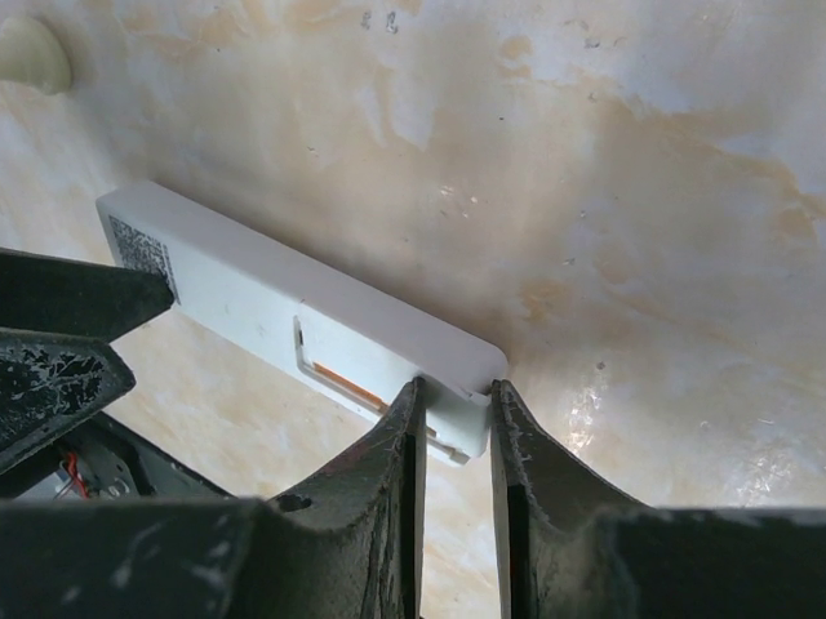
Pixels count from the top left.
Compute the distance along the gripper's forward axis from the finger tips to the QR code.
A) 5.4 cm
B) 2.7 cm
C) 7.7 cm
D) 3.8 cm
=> A)
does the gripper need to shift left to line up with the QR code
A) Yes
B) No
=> A)
